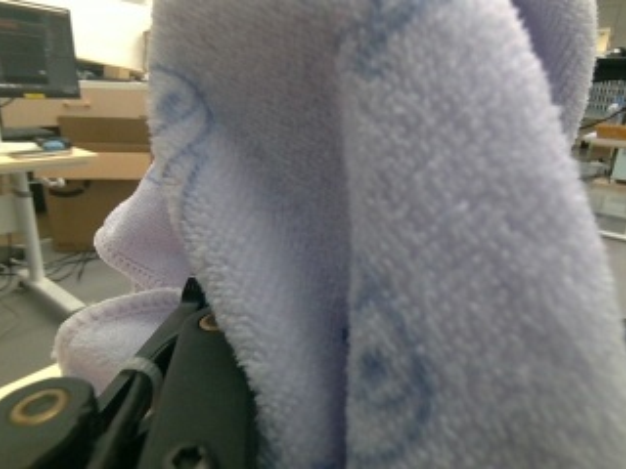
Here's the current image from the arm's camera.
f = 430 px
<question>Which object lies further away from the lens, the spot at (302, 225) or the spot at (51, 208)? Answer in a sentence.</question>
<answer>The farther one is the spot at (51, 208).</answer>
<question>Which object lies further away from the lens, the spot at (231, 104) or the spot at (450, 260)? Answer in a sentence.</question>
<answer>The farther one is the spot at (231, 104).</answer>
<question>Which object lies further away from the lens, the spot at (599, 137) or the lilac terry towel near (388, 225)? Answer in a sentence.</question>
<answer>The farther one is the spot at (599, 137).</answer>
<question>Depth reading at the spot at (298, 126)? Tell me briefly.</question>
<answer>Maybe 2.8 in.</answer>
